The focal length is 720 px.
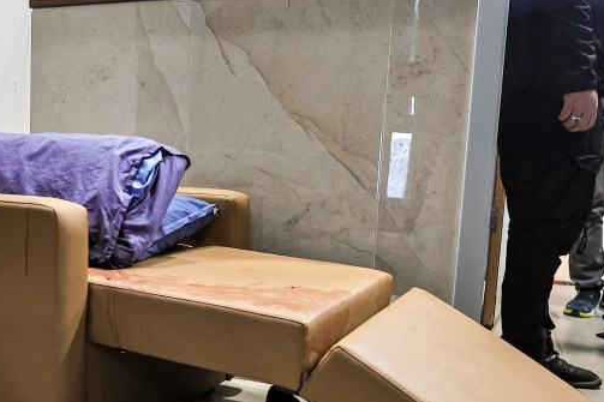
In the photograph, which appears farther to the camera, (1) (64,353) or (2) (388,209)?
(2) (388,209)

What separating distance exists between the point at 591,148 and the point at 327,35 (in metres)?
0.82

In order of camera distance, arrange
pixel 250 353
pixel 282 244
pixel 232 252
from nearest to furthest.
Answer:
pixel 250 353
pixel 232 252
pixel 282 244

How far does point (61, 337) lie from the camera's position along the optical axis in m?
1.24

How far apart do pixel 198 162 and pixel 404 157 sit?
0.66 metres

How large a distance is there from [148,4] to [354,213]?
0.99 meters

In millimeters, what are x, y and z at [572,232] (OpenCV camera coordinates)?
(769, 97, 2258)

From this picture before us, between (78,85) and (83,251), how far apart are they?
1.39 metres

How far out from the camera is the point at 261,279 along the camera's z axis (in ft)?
5.02

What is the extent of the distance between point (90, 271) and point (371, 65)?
1135 mm

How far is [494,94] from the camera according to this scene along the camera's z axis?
2.17 meters

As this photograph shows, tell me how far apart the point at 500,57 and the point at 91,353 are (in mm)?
1426

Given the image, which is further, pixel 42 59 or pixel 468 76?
pixel 42 59

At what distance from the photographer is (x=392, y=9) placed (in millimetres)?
2205

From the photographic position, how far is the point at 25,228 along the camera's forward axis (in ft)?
4.06

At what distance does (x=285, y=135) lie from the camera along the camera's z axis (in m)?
2.28

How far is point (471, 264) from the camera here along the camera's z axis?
7.17 feet

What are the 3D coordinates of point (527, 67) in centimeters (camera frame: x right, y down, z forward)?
(62, -37, 221)

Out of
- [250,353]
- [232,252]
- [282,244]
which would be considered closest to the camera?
[250,353]

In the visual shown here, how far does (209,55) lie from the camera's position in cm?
236

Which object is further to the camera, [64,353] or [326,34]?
[326,34]

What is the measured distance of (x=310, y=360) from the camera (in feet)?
3.99

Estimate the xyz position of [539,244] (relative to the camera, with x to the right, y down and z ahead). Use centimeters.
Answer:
(68, 13, 227)
